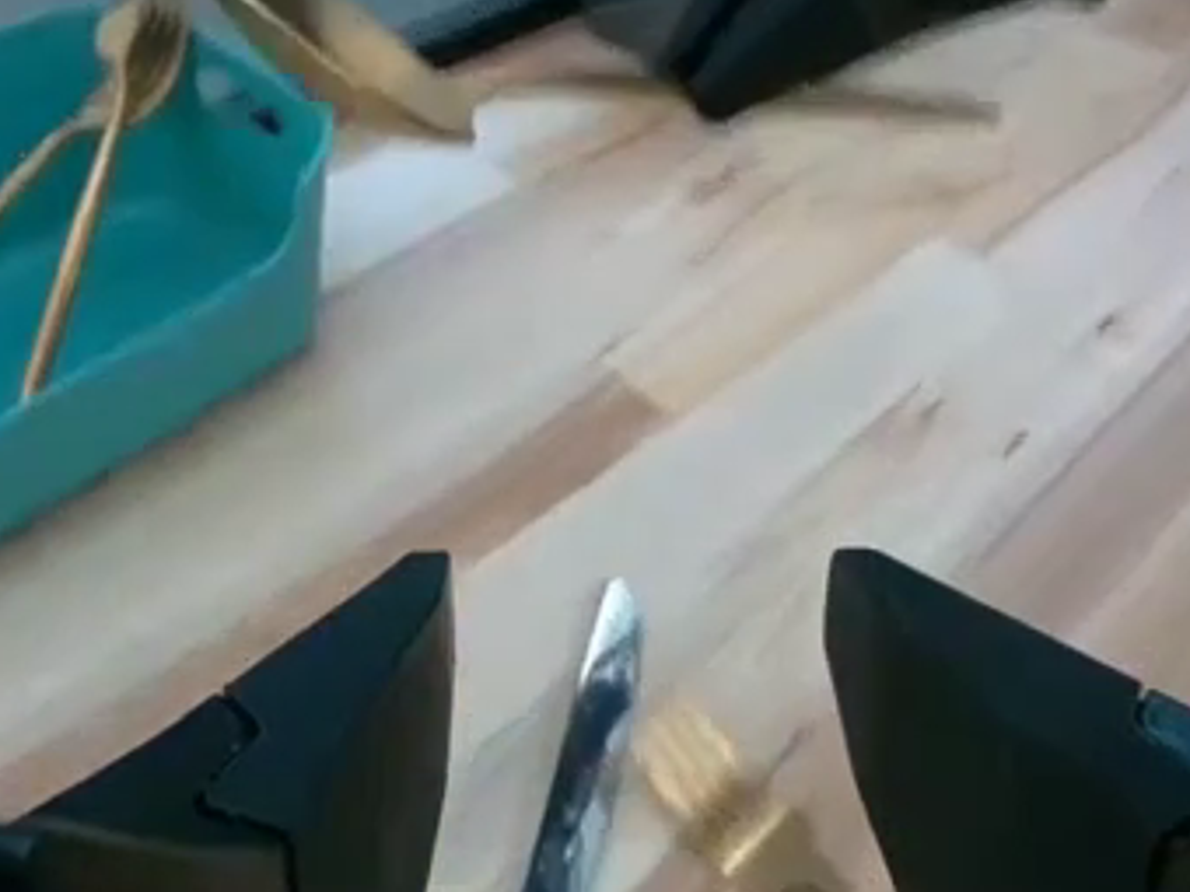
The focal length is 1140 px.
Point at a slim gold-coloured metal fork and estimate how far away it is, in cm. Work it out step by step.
Location: (750, 834)
Edges: (705, 858), (771, 795)
Size in the image = sqrt((771 - 705)^2 + (858 - 795)^2) = 91 px
True size ≈ 2.3 cm
Distance = focal length * true size / size in the image = 1140 * 2.3 / 91 = 28.8 cm
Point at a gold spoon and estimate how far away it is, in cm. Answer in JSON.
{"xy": [113, 40], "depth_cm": 38.5}
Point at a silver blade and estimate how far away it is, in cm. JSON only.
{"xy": [579, 809], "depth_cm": 27.4}
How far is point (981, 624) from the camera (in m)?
0.09
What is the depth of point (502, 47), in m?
0.55
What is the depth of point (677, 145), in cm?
49.0
